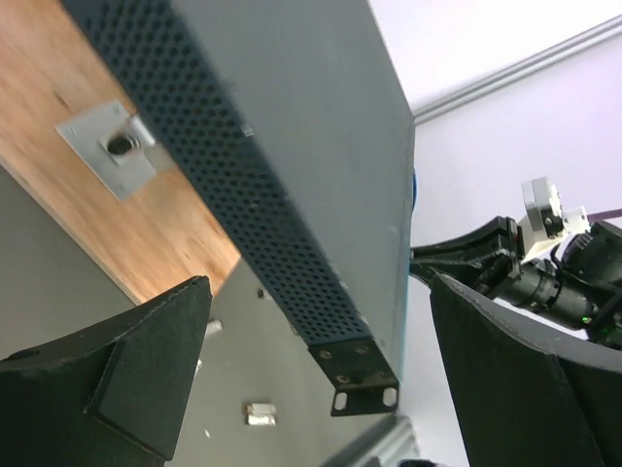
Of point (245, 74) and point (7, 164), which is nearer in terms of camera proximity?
point (245, 74)

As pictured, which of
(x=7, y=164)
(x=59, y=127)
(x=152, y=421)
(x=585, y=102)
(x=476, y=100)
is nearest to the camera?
(x=152, y=421)

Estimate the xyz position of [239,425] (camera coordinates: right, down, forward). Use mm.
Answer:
(-102, 256, 504)

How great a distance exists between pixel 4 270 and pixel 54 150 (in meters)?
0.13

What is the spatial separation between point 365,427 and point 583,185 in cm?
68.8

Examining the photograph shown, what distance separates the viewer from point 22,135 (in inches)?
14.58

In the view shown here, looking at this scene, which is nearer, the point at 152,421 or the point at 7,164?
the point at 152,421

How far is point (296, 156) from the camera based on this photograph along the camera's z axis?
0.606ft

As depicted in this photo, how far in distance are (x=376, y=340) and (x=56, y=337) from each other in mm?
316

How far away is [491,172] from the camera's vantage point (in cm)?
89.9

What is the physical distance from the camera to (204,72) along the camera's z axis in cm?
14.4

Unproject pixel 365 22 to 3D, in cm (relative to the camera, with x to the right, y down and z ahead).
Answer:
(5.8, -24.6, 43.9)

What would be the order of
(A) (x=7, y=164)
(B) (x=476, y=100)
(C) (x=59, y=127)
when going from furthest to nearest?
(B) (x=476, y=100)
(C) (x=59, y=127)
(A) (x=7, y=164)

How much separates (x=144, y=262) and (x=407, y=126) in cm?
37.1

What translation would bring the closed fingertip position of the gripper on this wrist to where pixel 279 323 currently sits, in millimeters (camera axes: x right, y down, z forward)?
(-62, 129, 481)

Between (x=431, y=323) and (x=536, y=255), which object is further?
(x=431, y=323)

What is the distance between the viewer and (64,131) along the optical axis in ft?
1.33

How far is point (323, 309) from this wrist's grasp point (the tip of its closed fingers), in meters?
0.06

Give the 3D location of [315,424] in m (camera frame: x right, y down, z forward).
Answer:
(-0.001, 0.321, 0.636)

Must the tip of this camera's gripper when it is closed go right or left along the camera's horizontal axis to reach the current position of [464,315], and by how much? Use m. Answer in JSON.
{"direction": "right", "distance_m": 0.043}

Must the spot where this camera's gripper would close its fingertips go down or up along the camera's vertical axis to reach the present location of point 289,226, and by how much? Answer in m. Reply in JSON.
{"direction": "up", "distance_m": 0.023}

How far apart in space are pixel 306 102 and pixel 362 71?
16.9 centimetres

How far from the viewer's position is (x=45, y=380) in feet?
0.20

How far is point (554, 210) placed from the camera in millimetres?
342

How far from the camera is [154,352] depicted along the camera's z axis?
0.10 metres

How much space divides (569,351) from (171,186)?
0.51 meters

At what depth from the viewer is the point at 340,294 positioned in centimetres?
19.5
